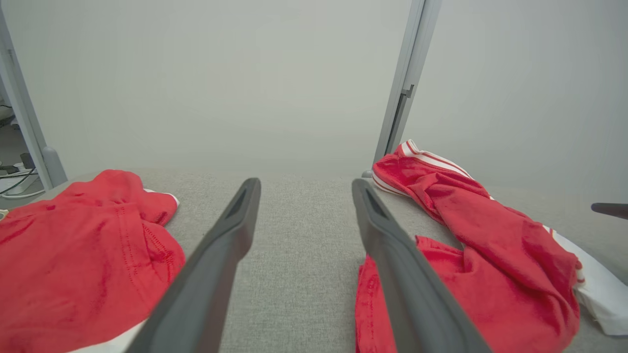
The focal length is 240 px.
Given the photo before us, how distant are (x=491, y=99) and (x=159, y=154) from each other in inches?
37.92

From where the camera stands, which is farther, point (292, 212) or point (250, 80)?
point (250, 80)

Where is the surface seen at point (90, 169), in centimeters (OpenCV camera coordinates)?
(-68.2, 0.1, 71.6)

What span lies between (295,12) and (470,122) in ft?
1.847

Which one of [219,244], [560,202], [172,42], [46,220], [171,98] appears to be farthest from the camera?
[171,98]

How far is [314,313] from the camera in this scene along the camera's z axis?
0.647 ft

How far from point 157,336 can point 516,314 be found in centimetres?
25.6

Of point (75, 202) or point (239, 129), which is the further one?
point (239, 129)

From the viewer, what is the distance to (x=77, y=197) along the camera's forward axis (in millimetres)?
284

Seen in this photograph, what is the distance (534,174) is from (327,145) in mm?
698

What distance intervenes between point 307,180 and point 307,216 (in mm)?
105

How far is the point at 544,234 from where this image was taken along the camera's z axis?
22.6 cm

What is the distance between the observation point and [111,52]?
571 mm

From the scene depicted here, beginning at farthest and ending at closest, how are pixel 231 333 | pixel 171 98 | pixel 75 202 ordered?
pixel 171 98 → pixel 75 202 → pixel 231 333

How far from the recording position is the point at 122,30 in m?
0.551

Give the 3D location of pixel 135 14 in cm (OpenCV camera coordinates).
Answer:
(-41.2, -35.7, 53.8)

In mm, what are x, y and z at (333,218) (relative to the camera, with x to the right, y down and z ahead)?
(26, 64, 310)

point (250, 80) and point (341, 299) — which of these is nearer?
point (341, 299)

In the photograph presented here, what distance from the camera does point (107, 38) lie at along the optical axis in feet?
1.827

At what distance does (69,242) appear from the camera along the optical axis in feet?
0.635

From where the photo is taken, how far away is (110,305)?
0.178 metres

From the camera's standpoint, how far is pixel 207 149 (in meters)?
0.702

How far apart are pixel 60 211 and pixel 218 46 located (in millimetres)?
496
